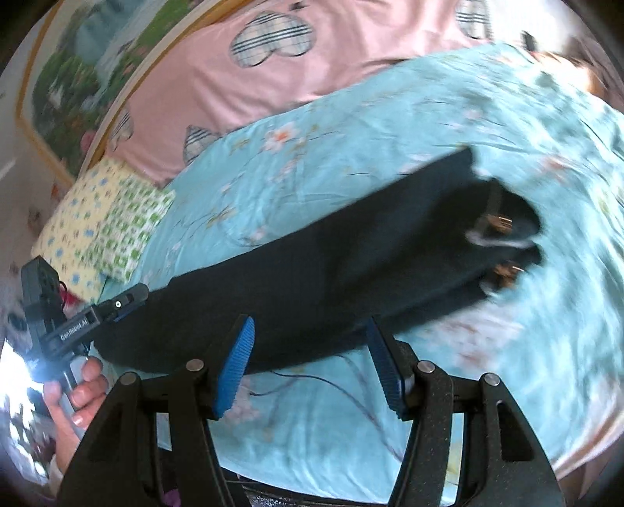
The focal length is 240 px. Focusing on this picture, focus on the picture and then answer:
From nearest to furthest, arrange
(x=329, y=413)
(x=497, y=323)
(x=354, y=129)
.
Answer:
1. (x=497, y=323)
2. (x=329, y=413)
3. (x=354, y=129)

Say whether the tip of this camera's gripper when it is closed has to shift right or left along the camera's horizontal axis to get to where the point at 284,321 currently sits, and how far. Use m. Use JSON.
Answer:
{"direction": "left", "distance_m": 0.022}

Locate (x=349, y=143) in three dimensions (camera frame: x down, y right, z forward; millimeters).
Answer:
(-170, 59, 327)

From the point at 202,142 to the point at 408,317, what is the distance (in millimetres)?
756

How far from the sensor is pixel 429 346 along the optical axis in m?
0.122

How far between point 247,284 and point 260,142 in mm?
439

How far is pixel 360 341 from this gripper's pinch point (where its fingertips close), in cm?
4.3

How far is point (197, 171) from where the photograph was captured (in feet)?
2.099

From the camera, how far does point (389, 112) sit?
0.322 m

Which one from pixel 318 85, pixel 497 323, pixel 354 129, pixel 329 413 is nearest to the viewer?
pixel 497 323

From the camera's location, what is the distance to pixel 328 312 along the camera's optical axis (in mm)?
169

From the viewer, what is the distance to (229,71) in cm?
46.9

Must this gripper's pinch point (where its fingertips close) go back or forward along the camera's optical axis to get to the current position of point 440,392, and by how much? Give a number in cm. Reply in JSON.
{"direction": "back", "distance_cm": 7.2}

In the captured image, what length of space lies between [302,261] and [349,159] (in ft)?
0.572

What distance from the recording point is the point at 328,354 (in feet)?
0.518

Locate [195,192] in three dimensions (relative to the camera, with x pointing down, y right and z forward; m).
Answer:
(-0.181, -0.319, 0.601)

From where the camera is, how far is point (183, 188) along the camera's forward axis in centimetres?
67.2

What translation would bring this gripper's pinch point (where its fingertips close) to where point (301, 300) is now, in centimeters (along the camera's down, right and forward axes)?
(-0.2, -0.8, 6.2)

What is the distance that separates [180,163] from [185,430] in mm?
852

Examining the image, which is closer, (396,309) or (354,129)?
(396,309)

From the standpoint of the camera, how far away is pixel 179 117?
559mm

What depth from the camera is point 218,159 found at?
0.605m

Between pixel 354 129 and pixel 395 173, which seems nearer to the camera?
pixel 395 173

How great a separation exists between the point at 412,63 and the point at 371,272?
568mm

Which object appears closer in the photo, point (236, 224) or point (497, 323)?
point (497, 323)

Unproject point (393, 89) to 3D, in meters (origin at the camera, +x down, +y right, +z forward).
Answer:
(-0.332, 0.166, 0.368)

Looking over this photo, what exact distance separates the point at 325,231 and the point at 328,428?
6.33 inches
